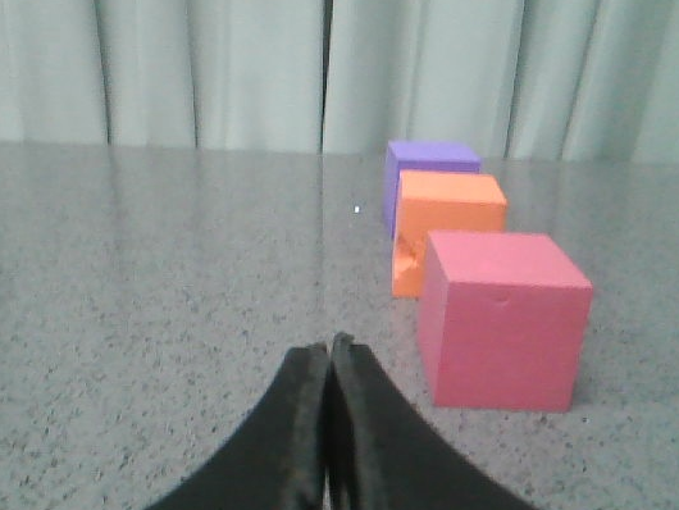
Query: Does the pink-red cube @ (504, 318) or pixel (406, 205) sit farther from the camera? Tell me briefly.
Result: Of the pink-red cube @ (504, 318) and pixel (406, 205), the one farther from the camera is pixel (406, 205).
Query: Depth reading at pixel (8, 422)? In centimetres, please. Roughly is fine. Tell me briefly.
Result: From the viewpoint of this photo, pixel (8, 422) is 26 centimetres away.
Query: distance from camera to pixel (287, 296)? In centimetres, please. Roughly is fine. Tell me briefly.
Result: In this image, the depth of pixel (287, 296) is roughly 37 centimetres.
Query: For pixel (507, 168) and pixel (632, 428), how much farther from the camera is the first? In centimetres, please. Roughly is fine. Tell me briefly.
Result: Relative to the camera, pixel (507, 168) is deeper than pixel (632, 428) by 40 centimetres.
